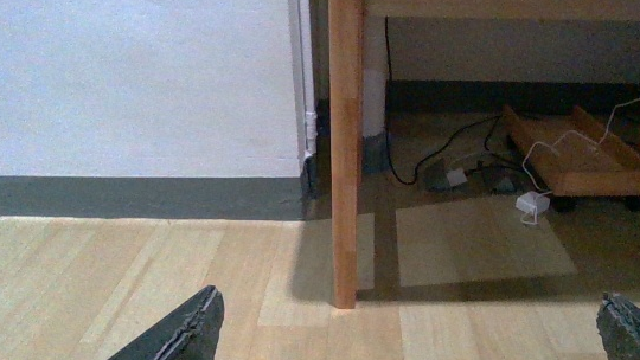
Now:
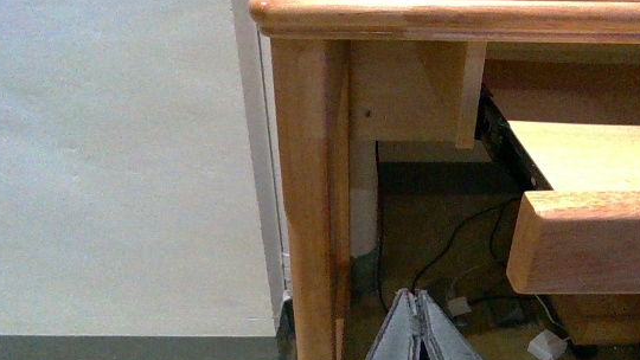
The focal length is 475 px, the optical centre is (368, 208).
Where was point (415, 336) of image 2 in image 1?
on the gripper
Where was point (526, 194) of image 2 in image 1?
moved
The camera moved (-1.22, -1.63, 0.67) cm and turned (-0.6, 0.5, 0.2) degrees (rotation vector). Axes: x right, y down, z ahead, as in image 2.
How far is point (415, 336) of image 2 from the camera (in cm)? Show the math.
Same point in image 1: it moves with the camera, so can't triangulate
Depth ≈ 8.2 cm
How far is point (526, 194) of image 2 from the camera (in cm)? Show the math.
Same point in image 1: it moved, so can't triangulate
Depth ≈ 21.0 cm
